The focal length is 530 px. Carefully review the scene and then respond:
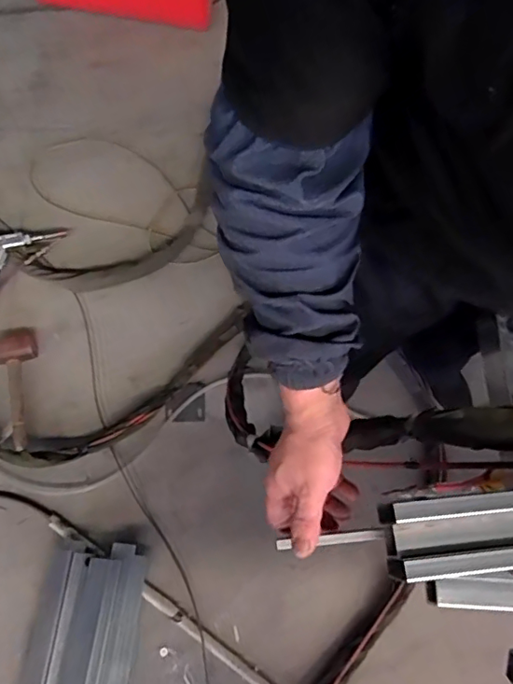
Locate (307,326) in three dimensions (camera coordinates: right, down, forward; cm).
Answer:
(4.1, -1.3, 43.2)

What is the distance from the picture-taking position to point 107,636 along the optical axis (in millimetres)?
1155

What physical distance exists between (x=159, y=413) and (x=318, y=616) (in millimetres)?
613

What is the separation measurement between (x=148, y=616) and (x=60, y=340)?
72.4cm

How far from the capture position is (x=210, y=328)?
1475 millimetres

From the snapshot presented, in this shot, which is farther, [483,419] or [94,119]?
[94,119]

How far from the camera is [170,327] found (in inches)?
57.26

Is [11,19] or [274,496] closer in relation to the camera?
[274,496]

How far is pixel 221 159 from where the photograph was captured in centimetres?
38.0

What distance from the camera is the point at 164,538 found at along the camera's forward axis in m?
1.248

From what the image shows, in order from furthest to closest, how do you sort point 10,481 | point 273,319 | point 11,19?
1. point 11,19
2. point 10,481
3. point 273,319

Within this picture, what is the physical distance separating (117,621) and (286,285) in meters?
1.055

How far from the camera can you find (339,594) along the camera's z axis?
121.9 cm

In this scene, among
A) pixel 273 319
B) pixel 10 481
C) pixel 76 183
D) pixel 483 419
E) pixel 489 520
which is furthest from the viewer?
pixel 76 183

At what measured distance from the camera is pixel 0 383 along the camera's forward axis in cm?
139.7

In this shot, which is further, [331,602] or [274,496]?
[331,602]

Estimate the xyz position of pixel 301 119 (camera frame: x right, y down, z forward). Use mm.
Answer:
(27, -130, 316)

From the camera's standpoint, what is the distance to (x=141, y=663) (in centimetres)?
116.0

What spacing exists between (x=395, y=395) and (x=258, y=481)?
42.1 centimetres

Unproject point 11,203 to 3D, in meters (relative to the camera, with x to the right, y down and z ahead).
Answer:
(-0.740, -0.417, 1.628)

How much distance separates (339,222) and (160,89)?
1.619 meters

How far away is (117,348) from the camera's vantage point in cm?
139.9

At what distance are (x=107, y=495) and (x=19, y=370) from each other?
15.77 inches
